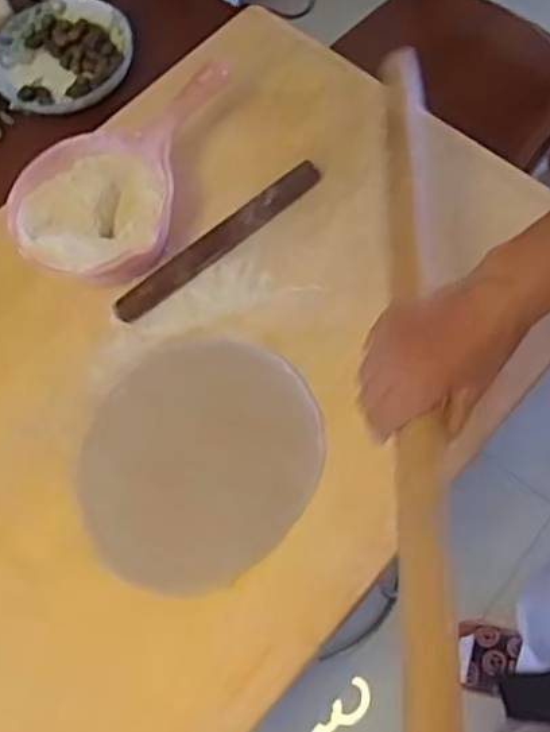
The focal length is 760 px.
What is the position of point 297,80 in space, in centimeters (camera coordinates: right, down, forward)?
(2.5, -32.9, 84.3)

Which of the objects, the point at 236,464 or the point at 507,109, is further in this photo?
the point at 507,109

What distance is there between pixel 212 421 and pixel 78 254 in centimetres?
19.6

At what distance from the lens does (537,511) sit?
1.36m

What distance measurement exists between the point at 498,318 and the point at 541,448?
1008mm

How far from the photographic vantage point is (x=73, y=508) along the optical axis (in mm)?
704

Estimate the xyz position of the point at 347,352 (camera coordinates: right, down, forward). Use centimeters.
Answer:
(7.0, -1.4, 73.3)

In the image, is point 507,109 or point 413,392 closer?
point 413,392

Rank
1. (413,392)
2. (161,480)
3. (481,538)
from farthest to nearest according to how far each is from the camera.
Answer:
(481,538)
(161,480)
(413,392)

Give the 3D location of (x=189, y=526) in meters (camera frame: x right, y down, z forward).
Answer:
(-0.071, 0.135, 0.685)

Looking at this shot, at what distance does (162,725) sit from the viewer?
65.4 cm

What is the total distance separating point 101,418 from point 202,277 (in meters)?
0.17

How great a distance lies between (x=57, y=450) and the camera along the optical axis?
0.74 m

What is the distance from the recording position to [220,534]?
2.242 feet

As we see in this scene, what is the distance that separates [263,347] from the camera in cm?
74.6

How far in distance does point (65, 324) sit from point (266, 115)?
0.32m

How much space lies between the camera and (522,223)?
0.71 metres

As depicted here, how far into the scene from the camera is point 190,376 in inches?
29.03

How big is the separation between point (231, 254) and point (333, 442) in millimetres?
221

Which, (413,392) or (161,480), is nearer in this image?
(413,392)

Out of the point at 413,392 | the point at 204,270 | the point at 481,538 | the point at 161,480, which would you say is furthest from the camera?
the point at 481,538

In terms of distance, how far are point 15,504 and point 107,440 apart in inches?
3.77

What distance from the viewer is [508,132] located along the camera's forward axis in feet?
4.92
